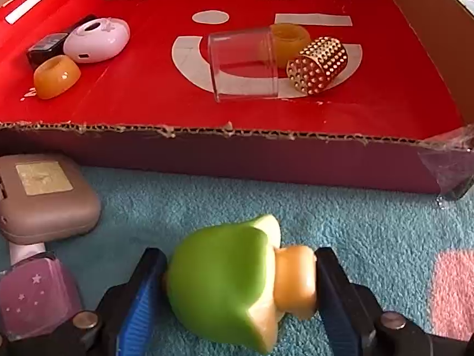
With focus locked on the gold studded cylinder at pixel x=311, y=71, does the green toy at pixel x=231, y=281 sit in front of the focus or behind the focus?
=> In front of the focus.
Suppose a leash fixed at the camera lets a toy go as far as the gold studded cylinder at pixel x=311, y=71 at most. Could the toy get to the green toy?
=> Yes.
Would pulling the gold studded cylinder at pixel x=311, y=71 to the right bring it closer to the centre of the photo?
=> No.
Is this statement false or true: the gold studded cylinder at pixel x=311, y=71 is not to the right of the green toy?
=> False.
